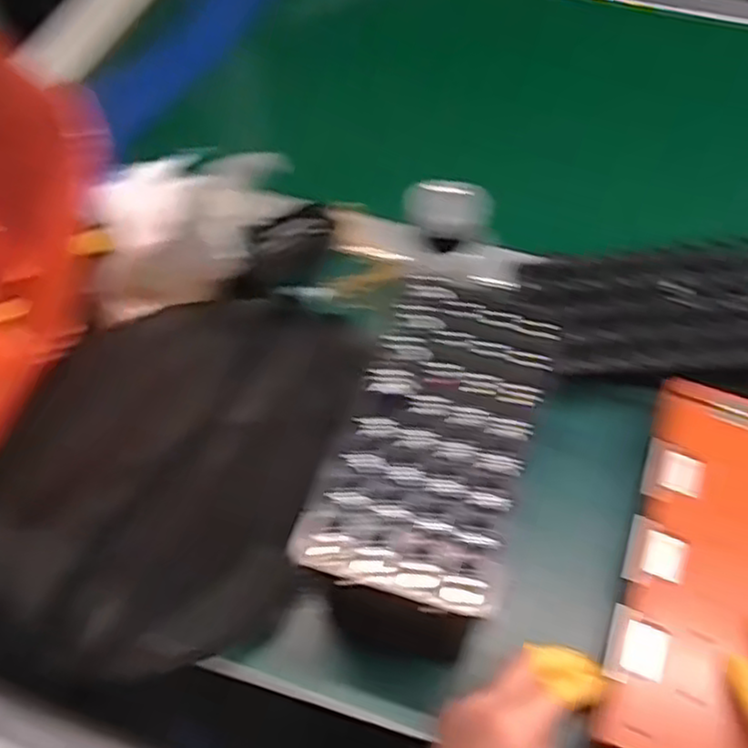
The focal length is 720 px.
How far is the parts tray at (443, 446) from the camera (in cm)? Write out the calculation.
Endpoints: (472, 278), (391, 595)
Physical size ~ 18.6 cm
Size in the image = sqrt((472 - 391)**2 + (595 - 278)**2) = 327 px
Depth = focal length * physical size / size in the image = 720 * 18.6 / 327 = 41.0 cm
